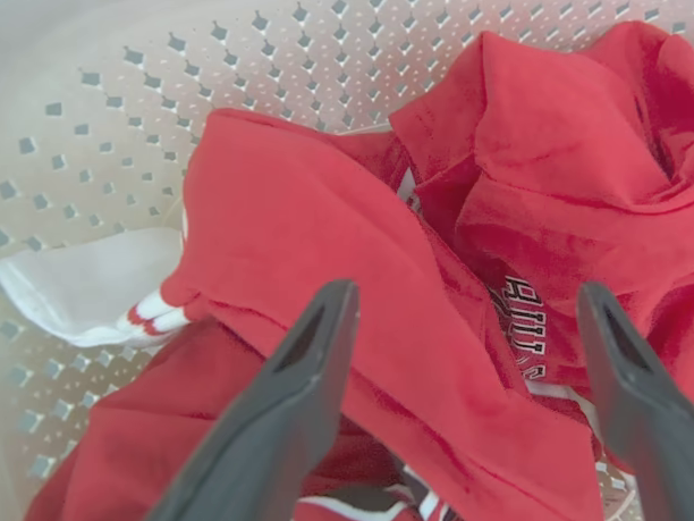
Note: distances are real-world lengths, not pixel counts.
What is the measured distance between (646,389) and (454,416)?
60 mm

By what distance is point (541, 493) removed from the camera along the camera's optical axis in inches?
5.03

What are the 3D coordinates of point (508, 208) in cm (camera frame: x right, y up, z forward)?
(5.1, 1.7, 16.7)

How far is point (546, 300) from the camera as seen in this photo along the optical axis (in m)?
0.187

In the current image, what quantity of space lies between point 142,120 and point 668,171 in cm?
18.2

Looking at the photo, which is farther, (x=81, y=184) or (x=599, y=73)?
(x=81, y=184)

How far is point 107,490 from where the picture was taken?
0.150m

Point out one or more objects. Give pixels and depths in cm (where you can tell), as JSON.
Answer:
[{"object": "basket", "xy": [74, 40], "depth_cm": 17.4}, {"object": "clothing", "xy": [303, 220]}]

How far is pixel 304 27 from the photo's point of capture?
20.3cm

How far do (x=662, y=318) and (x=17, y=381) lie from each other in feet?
0.651

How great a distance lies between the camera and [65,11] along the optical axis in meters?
0.164

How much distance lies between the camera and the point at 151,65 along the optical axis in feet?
0.655

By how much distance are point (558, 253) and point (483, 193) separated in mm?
31

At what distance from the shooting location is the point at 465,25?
0.213 m

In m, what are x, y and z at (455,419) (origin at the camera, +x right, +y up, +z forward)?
(0.026, -0.038, 0.127)

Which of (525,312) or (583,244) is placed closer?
(583,244)

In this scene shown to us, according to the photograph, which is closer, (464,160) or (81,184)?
(464,160)

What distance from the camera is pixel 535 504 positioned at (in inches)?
5.02
